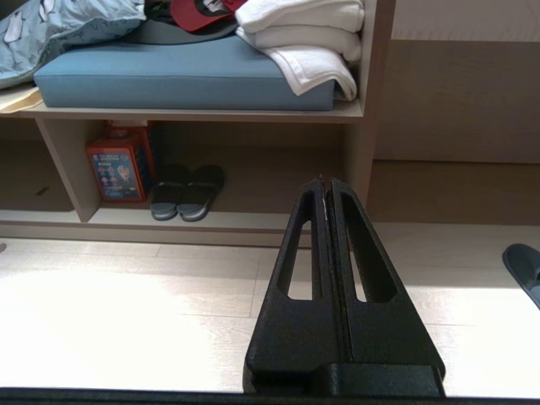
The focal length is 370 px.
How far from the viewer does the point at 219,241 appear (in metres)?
1.14

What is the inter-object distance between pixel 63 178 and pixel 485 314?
1186mm

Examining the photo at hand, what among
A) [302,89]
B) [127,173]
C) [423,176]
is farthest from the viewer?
[423,176]

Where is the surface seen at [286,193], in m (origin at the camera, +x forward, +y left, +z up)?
(1.233, -0.058, 0.032)

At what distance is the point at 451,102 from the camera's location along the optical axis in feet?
4.37

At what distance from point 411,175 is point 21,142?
1.57 metres

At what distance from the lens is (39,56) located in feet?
3.25

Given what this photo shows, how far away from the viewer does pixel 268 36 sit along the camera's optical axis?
0.90 m

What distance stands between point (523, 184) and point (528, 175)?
0.252 feet

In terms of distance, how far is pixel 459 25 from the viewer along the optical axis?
0.73 meters

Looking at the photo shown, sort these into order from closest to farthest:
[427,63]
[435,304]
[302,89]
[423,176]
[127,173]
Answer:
[302,89]
[435,304]
[127,173]
[427,63]
[423,176]

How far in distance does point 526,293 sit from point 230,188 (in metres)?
0.93

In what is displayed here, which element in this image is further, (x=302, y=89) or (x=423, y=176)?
(x=423, y=176)

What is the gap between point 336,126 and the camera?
1.39 m

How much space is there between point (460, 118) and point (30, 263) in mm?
1542

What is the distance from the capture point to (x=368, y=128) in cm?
87.4

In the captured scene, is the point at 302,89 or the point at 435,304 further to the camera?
the point at 435,304

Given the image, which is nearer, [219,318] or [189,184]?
[219,318]

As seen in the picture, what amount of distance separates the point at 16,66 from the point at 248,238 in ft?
2.51

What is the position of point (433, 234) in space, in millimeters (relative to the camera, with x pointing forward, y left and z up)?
(1142, -527, -101)

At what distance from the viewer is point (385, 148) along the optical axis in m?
1.46

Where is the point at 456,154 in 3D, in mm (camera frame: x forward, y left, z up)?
(1443, -759, 194)

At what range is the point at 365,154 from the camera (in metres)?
0.91
